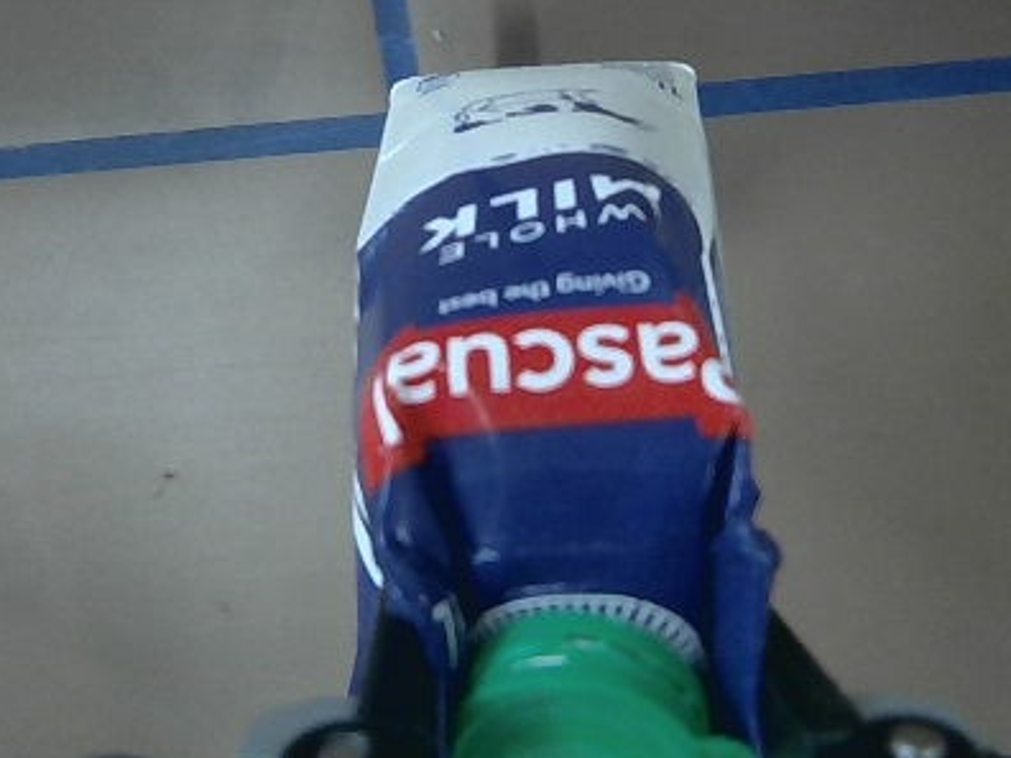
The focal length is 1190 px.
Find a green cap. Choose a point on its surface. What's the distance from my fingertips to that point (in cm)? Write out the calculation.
Where the fingertips would meet: at (572, 641), depth ≈ 16.0 cm
Green cap: at (585, 726), depth ≈ 12.3 cm
Forward = object depth - fingertip depth = 12.3 - 16.0 = -3.7 cm
Right of the fingertips ≈ -0.1 cm
Down from the fingertips ≈ -0.4 cm
Straight-line distance = √(forward² + right² + down²) = √((-3.7)² + (-0.1)² + (-0.4)²) = 3.7 cm
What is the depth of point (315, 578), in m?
0.394
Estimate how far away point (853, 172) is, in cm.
34.1
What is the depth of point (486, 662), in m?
0.129
